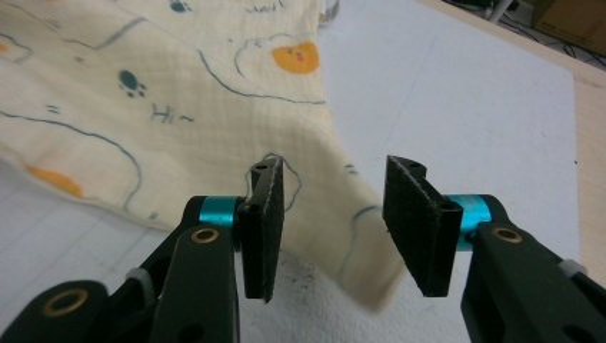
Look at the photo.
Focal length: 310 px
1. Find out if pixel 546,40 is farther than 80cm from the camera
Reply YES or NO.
YES
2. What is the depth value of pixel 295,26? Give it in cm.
23
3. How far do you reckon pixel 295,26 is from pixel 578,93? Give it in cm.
24
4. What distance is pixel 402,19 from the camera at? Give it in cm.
28
